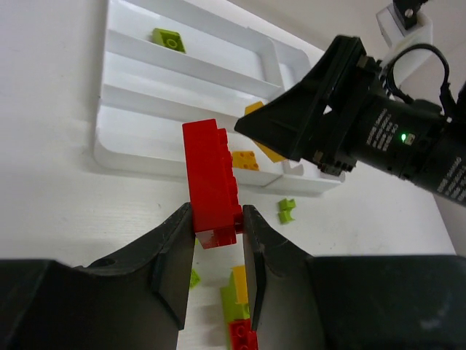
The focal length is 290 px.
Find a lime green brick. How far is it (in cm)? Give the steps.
Pixel: (169, 39)
Edge pixels: (152, 33), (183, 43)
Size in the image = √((183 - 152)² + (43 - 33)²) = 33 px
Real size ≈ 4.2 cm
Distance from the camera = focal length · real size / size in the image = 290 · 4.2 / 33 = 36.9 cm
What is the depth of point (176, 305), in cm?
8.9
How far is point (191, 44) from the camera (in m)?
0.428
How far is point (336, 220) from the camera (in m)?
0.454
